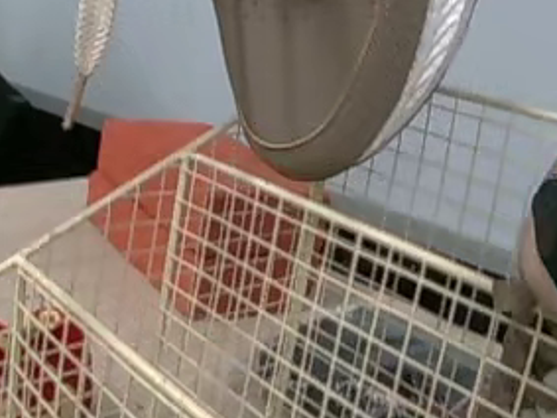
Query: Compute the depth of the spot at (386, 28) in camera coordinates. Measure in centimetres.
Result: Close to 19.4 centimetres.
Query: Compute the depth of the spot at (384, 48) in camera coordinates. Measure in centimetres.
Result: Close to 19.6 centimetres.
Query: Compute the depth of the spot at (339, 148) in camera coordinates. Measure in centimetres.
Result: Close to 21.3 centimetres.
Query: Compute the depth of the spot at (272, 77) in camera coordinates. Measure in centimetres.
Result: Close to 22.3 centimetres.
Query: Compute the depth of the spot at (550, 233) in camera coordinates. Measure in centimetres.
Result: Close to 10.2 centimetres.
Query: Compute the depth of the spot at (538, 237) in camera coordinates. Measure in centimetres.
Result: Close to 10.7 centimetres.
